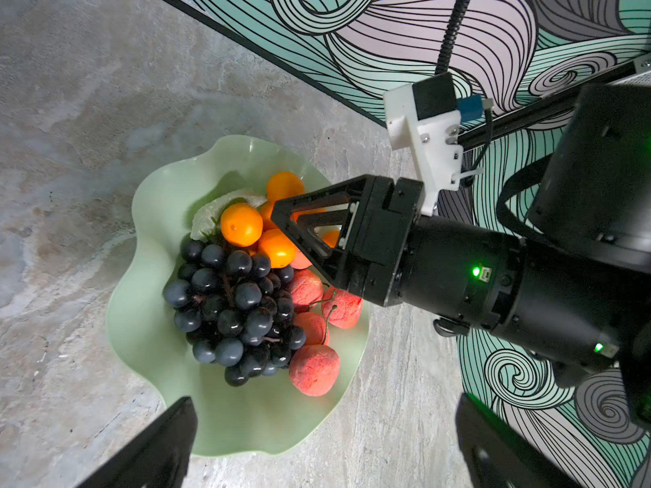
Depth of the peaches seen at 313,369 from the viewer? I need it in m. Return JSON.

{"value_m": 0.213}

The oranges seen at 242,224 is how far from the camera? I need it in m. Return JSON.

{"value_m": 0.210}

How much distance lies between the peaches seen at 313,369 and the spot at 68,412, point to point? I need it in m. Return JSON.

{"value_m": 0.157}

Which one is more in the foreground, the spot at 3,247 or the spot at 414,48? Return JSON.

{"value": "spot at 3,247"}

